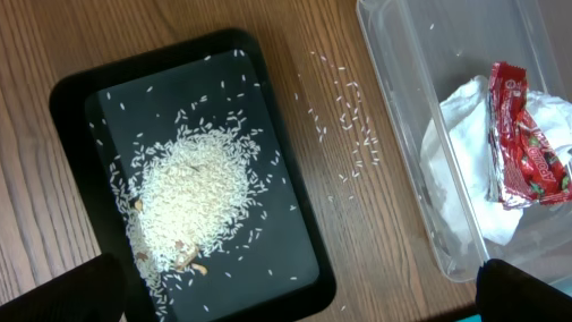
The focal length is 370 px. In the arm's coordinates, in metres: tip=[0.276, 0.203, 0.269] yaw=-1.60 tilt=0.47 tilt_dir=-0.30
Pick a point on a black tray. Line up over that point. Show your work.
Black tray: at (232, 307)
Spot straight below the gripper: (265, 176)
Offset right in the picture ≈ -0.031 m
Offset up in the picture ≈ -0.132 m
Picture right, in the arm's axes = (cos(yaw), sin(yaw)) = (cos(-1.60), sin(-1.60)) = (-0.029, -1.000)
Picture up, in the arm's axes = (-sin(yaw), cos(yaw)) = (1.000, -0.029)
Move = offset right × picture right + offset up × picture up = -0.031 × (-0.029, -1.000) + (-0.132) × (1.000, -0.029) = (-0.131, 0.035) m
Target = tip + move = (0.276, 0.203) + (-0.131, 0.035) = (0.145, 0.238) m
Distance to move = √((-0.131)² + 0.035²) = 0.136 m
Lined up before moving (within 0.02 m)? 0.136 ≥ 0.02, so no
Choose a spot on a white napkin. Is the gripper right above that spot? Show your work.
White napkin: at (563, 120)
Spot straight below the gripper: (265, 176)
Offset right in the picture ≈ 0.276 m
Offset up in the picture ≈ 0.057 m
Picture right, in the arm's axes = (cos(yaw), sin(yaw)) = (cos(-1.60), sin(-1.60)) = (-0.029, -1.000)
Picture up, in the arm's axes = (-sin(yaw), cos(yaw)) = (1.000, -0.029)
Move = offset right × picture right + offset up × picture up = 0.276 × (-0.029, -1.000) + 0.057 × (1.000, -0.029) = (0.049, -0.278) m
Target = tip + move = (0.276, 0.203) + (0.049, -0.278) = (0.325, -0.075) m
Distance to move = √(0.049² + (-0.278)²) = 0.282 m
Lined up (within 0.02 m)? 0.282 ≥ 0.02, so no
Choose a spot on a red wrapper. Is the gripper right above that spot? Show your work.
Red wrapper: at (530, 178)
Spot straight below the gripper: (265, 176)
Offset right in the picture ≈ 0.237 m
Offset up in the picture ≈ 0.003 m
Picture right, in the arm's axes = (cos(yaw), sin(yaw)) = (cos(-1.60), sin(-1.60)) = (-0.029, -1.000)
Picture up, in the arm's axes = (-sin(yaw), cos(yaw)) = (1.000, -0.029)
Move = offset right × picture right + offset up × picture up = 0.237 × (-0.029, -1.000) + 0.003 × (1.000, -0.029) = (-0.004, -0.237) m
Target = tip + move = (0.276, 0.203) + (-0.004, -0.237) = (0.272, -0.034) m
Distance to move = √((-0.004)² + (-0.237)²) = 0.237 m
Lined up (within 0.02 m)? 0.237 ≥ 0.02, so no
